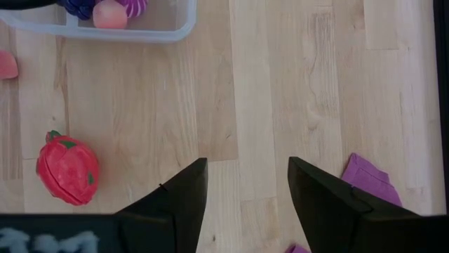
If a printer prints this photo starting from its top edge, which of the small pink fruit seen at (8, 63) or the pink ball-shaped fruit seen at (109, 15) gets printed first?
the pink ball-shaped fruit
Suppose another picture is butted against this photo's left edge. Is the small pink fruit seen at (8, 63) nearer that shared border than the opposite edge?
yes
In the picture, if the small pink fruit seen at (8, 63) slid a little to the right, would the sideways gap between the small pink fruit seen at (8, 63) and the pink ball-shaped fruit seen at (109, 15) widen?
no
